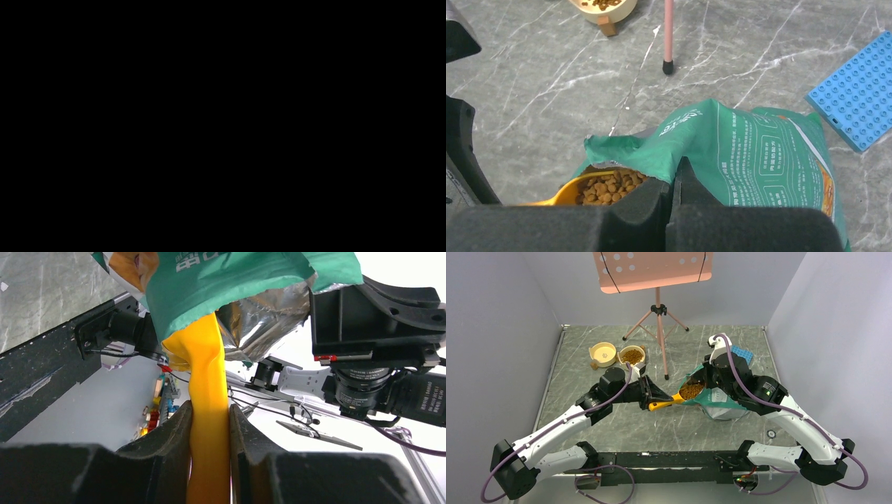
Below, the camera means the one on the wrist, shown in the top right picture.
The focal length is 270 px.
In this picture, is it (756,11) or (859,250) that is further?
(756,11)

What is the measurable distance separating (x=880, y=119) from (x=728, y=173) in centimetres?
39.4

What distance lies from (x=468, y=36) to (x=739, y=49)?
40.4cm

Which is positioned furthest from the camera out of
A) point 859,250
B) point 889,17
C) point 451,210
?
point 889,17

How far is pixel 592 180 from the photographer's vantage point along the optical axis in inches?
7.79

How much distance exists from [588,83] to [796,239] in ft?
1.712

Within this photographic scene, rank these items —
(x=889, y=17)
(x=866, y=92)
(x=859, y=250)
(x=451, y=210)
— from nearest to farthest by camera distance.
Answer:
(x=451, y=210), (x=859, y=250), (x=866, y=92), (x=889, y=17)

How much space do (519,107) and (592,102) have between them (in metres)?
0.139

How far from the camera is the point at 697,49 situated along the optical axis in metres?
0.505

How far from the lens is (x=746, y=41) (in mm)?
497

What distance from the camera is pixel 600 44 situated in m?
0.531

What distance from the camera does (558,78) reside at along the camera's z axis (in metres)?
0.526

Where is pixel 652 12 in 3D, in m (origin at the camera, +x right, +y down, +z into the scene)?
(-0.032, -0.224, 0.533)

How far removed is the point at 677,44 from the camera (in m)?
0.512

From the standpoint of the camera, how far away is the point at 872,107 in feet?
1.392

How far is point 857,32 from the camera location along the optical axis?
475 millimetres

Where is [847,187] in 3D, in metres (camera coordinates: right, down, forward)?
(0.292, 0.101, 0.421)

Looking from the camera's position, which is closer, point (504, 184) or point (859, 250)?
point (859, 250)

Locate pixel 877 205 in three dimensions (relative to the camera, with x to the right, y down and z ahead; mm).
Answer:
(337, 129, 409)

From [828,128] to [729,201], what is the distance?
0.367m

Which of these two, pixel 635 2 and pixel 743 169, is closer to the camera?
pixel 743 169

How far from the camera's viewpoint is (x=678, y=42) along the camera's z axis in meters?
0.513

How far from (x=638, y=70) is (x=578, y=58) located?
0.121 metres
